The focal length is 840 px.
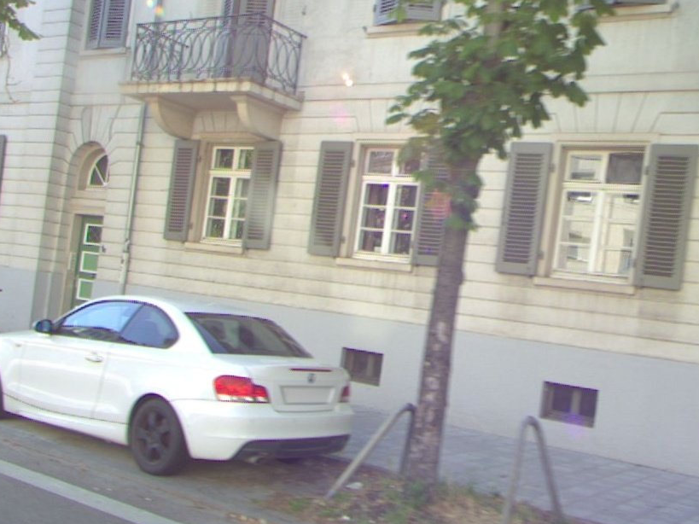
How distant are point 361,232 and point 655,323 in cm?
486

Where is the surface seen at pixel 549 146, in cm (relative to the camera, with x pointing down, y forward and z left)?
(-144, 1074, -258)

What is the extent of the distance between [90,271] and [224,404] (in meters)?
11.1

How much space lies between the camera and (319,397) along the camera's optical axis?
7.17 meters

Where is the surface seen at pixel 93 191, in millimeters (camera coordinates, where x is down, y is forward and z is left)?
(-1258, 17050, 4782)

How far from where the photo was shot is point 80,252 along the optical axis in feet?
57.1

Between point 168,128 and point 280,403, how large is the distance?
8818mm

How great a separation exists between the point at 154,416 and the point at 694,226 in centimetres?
631

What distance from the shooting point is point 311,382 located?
713cm

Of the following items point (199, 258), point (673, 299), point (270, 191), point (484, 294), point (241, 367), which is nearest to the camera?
point (241, 367)

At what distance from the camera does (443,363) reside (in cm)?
624

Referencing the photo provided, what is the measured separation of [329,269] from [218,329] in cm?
561

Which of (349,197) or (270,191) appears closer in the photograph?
(349,197)

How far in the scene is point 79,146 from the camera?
17.1 metres

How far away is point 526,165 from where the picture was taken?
35.8 feet

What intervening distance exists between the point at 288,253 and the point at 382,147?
2.20m

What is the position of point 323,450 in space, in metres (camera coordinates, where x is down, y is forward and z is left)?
(1.53, 7.11, 0.20)

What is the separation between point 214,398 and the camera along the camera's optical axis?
675cm

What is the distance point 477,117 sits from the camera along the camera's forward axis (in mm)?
5788

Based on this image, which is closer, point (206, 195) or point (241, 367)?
point (241, 367)

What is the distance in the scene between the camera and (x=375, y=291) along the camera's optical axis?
12.3m

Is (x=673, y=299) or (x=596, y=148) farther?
(x=596, y=148)

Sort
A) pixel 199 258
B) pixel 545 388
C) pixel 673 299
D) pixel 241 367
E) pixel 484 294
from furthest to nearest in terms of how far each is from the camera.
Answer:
pixel 199 258 > pixel 484 294 > pixel 545 388 > pixel 673 299 > pixel 241 367
